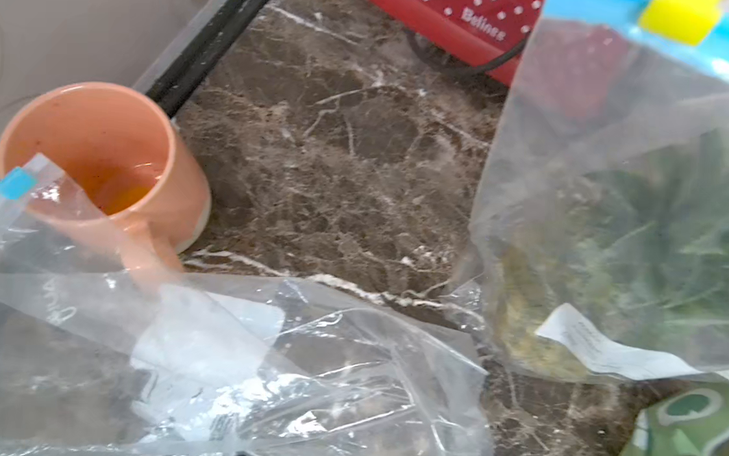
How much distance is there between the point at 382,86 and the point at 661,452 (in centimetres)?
36.7

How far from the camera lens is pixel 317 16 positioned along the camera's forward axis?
1.492 ft

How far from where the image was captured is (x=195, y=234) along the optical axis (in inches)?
14.09

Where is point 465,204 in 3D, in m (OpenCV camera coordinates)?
(0.094, -0.020, 0.391)

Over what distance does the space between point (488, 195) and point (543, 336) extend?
0.370 feet

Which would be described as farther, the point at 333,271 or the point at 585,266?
the point at 333,271

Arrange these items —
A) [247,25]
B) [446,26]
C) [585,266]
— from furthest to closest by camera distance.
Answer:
[247,25], [446,26], [585,266]

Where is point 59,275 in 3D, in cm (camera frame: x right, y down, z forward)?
(-15.5, 2.4, 26.8)

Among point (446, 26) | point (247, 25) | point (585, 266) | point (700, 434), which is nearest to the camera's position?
point (585, 266)

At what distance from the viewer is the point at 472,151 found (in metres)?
0.409

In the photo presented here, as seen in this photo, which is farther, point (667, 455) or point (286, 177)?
point (286, 177)

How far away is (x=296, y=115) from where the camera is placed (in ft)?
1.368

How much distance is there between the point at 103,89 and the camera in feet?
1.012

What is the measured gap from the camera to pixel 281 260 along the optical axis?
1.222ft

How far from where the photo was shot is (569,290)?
0.175 meters

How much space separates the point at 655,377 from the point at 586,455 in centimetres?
15.5

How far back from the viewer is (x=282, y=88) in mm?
426

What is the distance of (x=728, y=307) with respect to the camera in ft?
0.458

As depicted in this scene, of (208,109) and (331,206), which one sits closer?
(331,206)

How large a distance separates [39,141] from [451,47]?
0.320m

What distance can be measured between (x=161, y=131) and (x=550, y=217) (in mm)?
262

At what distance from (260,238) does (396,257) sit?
11.0 cm

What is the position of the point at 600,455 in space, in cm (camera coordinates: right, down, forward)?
(19.2, 17.4, 32.0)
